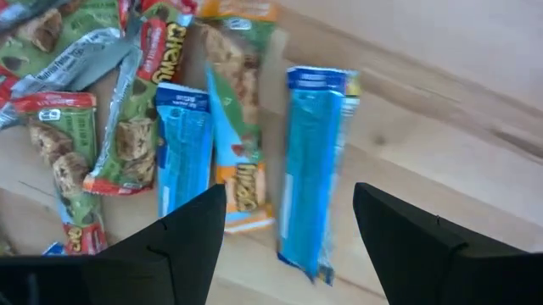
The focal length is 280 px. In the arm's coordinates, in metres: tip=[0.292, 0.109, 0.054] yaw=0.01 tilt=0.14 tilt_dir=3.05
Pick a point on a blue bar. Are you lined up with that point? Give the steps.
Blue bar: pixel (311, 169)
Spot straight below the gripper: (300, 155)
Gap right in the image ≈ 0.006 m
Gap up in the image ≈ -0.007 m
Image right, in the arm's axes = (cos(yaw), sin(yaw)) = (cos(0.01), sin(0.01)) = (1.000, 0.010)
Image up, in the arm's axes = (-sin(yaw), cos(yaw)) = (-0.010, 1.000)
Move = gap right × image right + gap up × image up = 0.006 × (1.000, 0.010) + (-0.007) × (-0.010, 1.000) = (0.006, -0.007) m
Goal = tip + move = (0.292, 0.109) + (0.006, -0.007) = (0.298, 0.102) m
Distance to move = √(0.006² + (-0.007)²) = 0.009 m
Lined up (within 0.02 m)? 0.009 < 0.02, so yes
